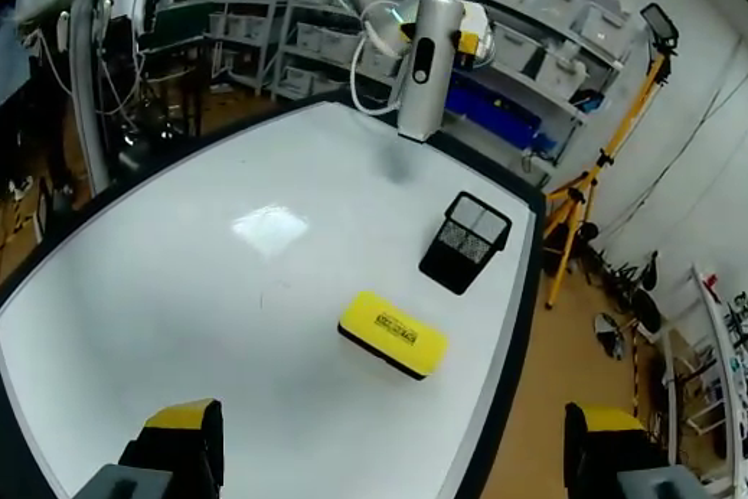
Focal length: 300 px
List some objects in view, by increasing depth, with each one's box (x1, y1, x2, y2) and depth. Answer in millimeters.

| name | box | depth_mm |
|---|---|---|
| yellow whiteboard eraser | [339, 291, 447, 379] | 298 |
| black mesh pen holder | [419, 192, 512, 294] | 335 |
| grey storage bin | [494, 25, 539, 72] | 1311 |
| yellow tripod | [543, 52, 667, 309] | 1477 |
| grey storage bin | [320, 27, 360, 65] | 1719 |
| grey storage bin | [360, 43, 401, 78] | 1745 |
| grey storage bin | [297, 23, 321, 53] | 1778 |
| grey storage bin | [280, 66, 316, 97] | 2096 |

